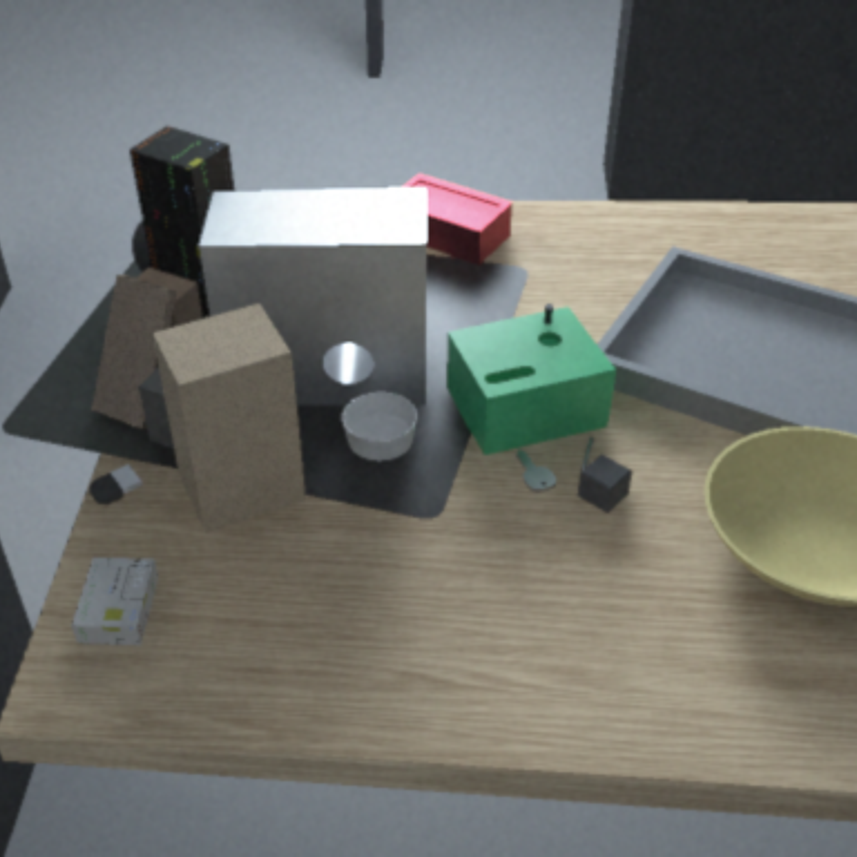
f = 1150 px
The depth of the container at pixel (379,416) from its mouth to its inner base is 19 millimeters.
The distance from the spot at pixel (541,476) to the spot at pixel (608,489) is 56 millimeters.
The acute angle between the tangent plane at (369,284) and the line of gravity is 0 deg.
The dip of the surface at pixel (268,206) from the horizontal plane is 0 deg.
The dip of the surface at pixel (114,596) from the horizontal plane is 0 deg.
